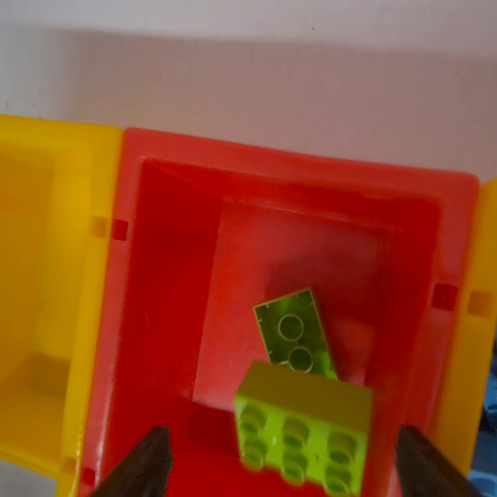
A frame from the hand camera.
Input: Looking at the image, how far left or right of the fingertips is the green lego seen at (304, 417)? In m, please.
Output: right: 0.010 m
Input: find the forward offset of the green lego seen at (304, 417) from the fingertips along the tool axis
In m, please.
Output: approx. 0.015 m
